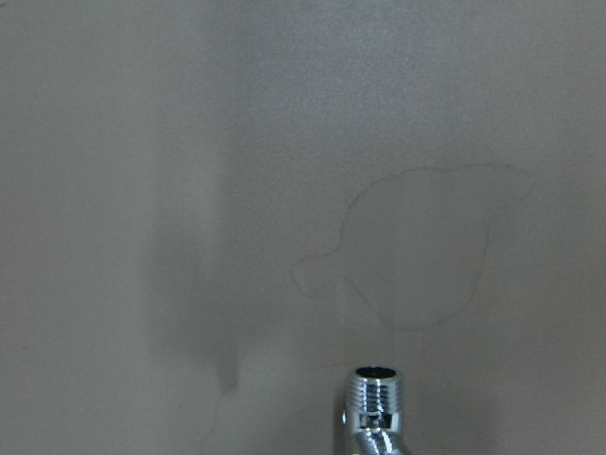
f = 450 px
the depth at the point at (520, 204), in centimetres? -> Estimated at 19.1 cm.
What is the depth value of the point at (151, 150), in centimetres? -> The camera is 19.8 cm from the point at (151, 150).
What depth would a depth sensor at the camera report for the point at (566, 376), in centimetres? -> Depth: 19.2 cm.
